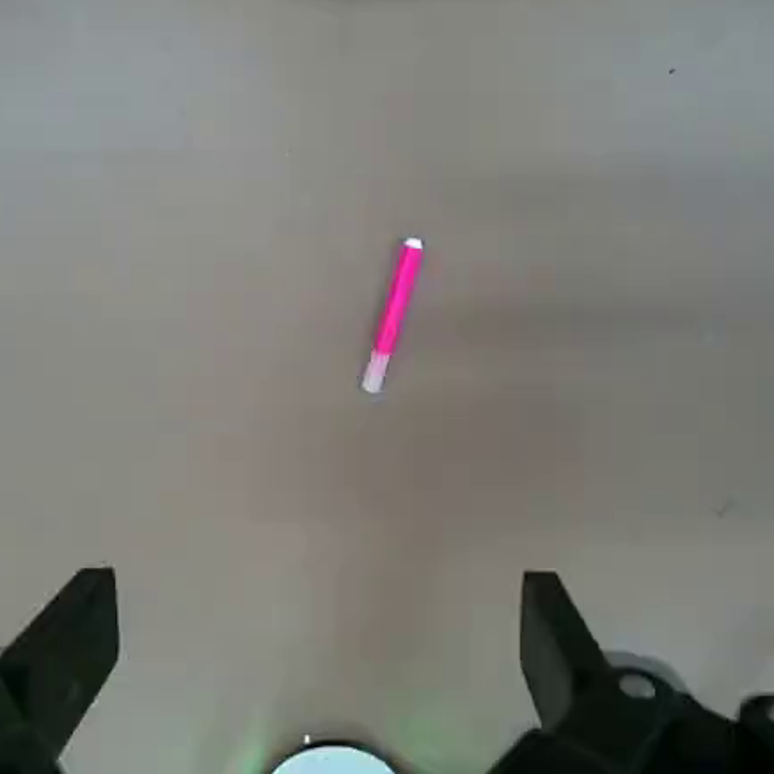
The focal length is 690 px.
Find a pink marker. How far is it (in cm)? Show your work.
Location: (414, 249)
Edges: (369, 393), (416, 238)
Size in pixels = √((416 − 369)² + (393 − 238)²) = 162 px
True size ≈ 13.4 cm
Depth = focal length × true size ÷ size in pixels = 690 × 13.4 ÷ 162 = 57.1 cm
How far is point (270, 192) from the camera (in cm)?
53.9
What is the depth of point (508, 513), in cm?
63.5
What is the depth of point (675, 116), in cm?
53.6
